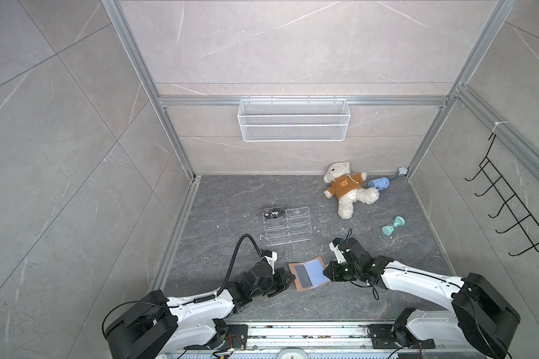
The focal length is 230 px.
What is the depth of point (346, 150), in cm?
116.4
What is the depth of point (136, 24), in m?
0.749
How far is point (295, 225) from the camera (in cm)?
98.3
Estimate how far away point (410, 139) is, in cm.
111.1
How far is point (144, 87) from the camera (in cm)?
86.9
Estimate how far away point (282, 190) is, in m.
1.165
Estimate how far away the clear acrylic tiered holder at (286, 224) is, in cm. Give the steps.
Real size ≈ 15.1 cm
Opposite edges: (285, 207), (288, 242)
Size in the image = √((288 - 285)² + (242 - 207)²) = 35 px
Depth = focal length × real size / size in the image = 230 × 15.1 / 35 = 99.2 cm
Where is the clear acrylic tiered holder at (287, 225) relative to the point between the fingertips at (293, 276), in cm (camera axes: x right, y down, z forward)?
-2.4, -16.9, 14.0
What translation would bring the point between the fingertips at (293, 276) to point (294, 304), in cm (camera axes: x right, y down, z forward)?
0.3, 9.9, -0.8
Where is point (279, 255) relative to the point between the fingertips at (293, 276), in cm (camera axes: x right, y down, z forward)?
-5.6, -4.7, 10.9
